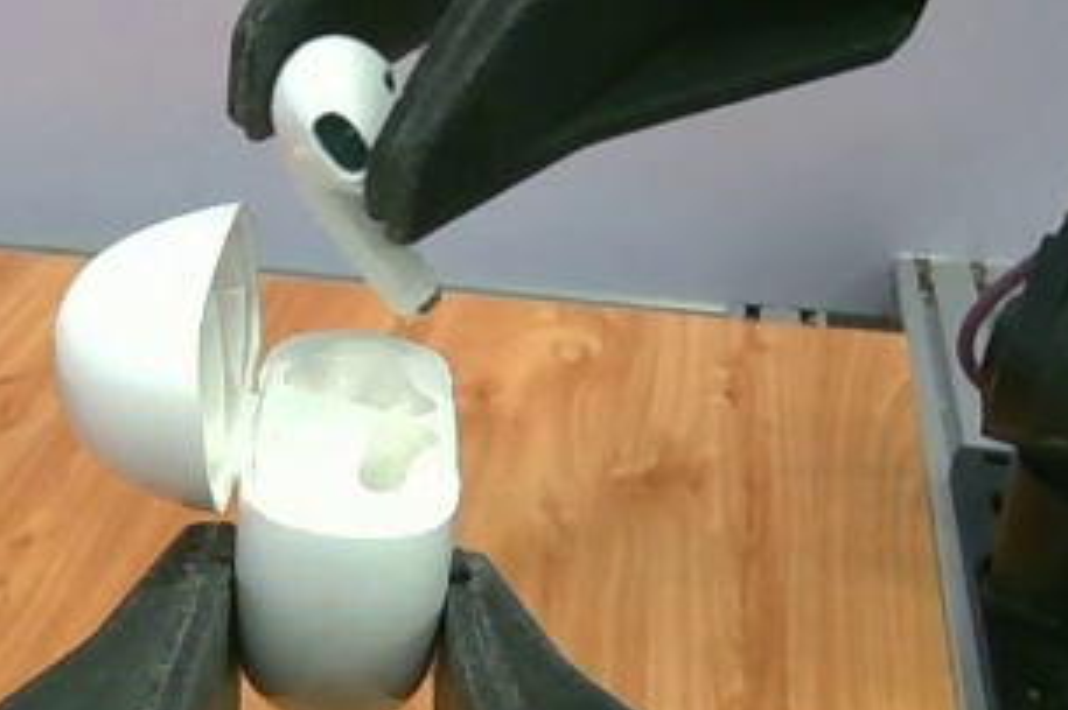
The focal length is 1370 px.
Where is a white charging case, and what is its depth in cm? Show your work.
Location: (334, 435)
Edges: (143, 232), (433, 639)
Span in the image = sqrt((433 - 143)**2 + (639 - 232)**2) = 500 px
True span ~ 4.6 cm
Depth = focal length * true span / span in the image = 1370 * 4.6 / 500 = 12.6 cm
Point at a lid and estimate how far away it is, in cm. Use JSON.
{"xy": [162, 313], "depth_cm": 11.9}
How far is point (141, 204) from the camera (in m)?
0.900
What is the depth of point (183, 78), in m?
0.845
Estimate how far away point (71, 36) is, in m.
0.851
